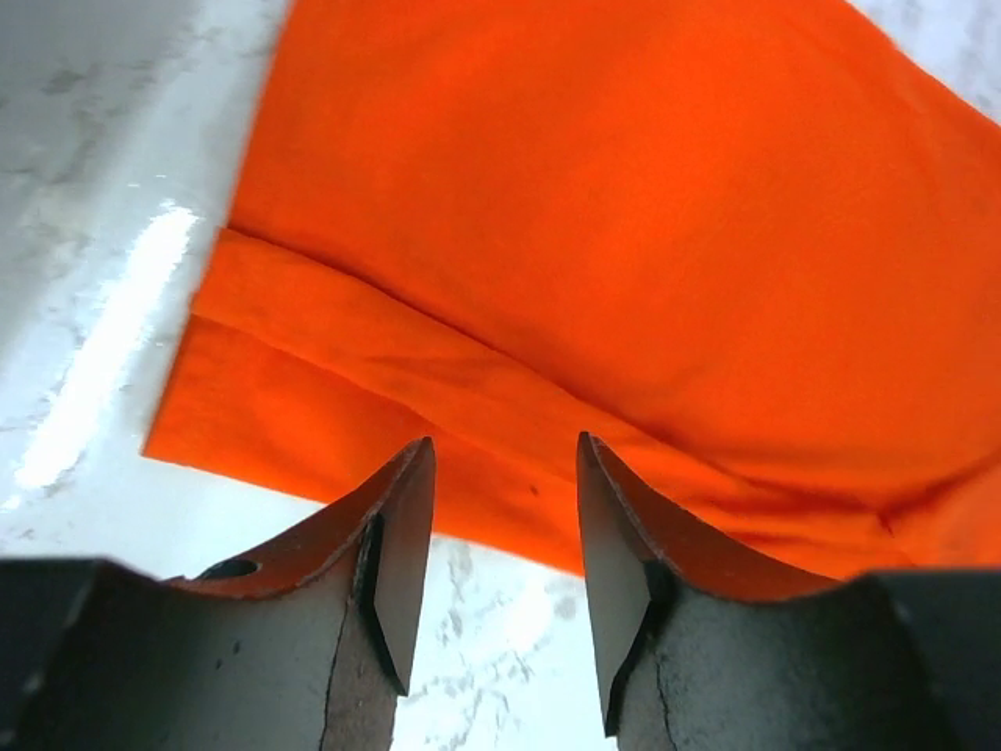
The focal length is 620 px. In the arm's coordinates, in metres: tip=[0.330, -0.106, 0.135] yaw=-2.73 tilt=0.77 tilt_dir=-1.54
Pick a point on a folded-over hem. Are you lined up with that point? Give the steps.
Folded-over hem: at (470, 391)
Spot straight below the gripper: (412, 378)
Offset right in the image ≈ 0.026 m
Offset up in the image ≈ -0.009 m
Image right, in the arm's axes = (cos(yaw), sin(yaw)) = (cos(-2.73), sin(-2.73)) = (-0.916, -0.400)
Image up, in the arm's axes = (-sin(yaw), cos(yaw)) = (0.400, -0.916)
Move = offset right * image right + offset up * image up = 0.026 * (-0.916, -0.400) + (-0.009) * (0.400, -0.916) = (-0.027, -0.002) m
Target = tip + move = (0.330, -0.106) + (-0.027, -0.002) = (0.303, -0.108) m
Distance to move = sqrt((-0.027)^2 + (-0.002)^2) = 0.027 m
Lined up (within 0.02 m)? 0.027 >= 0.02, so no
